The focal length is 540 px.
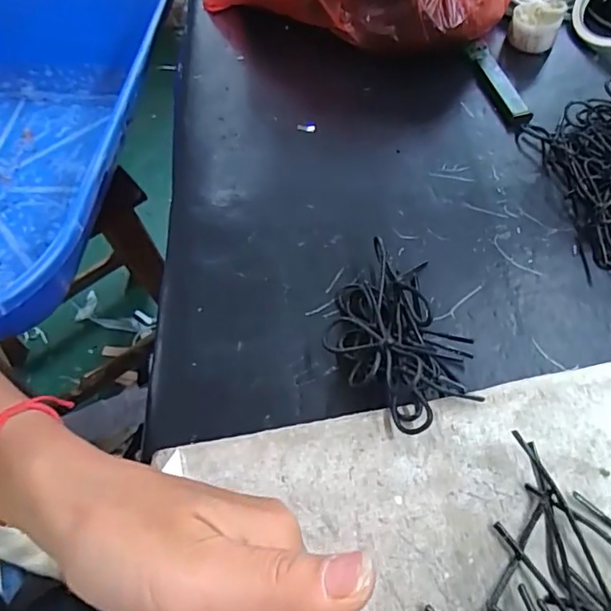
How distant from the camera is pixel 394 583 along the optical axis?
0.820 feet

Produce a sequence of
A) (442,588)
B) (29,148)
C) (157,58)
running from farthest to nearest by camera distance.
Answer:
(157,58), (29,148), (442,588)

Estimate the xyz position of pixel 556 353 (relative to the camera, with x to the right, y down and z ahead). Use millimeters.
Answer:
(152, 29, 321)

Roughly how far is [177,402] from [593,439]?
0.729 feet

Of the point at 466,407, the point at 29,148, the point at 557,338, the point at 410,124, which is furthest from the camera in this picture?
the point at 29,148

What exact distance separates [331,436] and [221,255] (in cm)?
14.4

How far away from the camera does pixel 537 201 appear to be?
372mm

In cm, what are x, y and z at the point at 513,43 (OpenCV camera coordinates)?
(18.4, -23.2, 43.9)

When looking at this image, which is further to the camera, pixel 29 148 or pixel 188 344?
pixel 29 148

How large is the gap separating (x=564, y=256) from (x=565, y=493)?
162 millimetres

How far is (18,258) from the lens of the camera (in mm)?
689

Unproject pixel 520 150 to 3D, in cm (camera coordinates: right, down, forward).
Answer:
(16.9, -12.2, 40.0)

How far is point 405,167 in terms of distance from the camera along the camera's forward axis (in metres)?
0.391

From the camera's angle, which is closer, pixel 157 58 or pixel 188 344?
pixel 188 344

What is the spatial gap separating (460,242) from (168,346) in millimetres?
196

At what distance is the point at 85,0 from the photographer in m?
0.766

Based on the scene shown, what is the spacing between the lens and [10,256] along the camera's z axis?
0.688m

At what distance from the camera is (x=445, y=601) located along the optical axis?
0.803ft

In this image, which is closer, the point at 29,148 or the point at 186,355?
the point at 186,355

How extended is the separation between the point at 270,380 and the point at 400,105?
0.821 feet

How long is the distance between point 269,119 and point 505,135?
0.189 metres

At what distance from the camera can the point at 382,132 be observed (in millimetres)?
413

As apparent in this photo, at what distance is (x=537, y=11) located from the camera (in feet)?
1.356
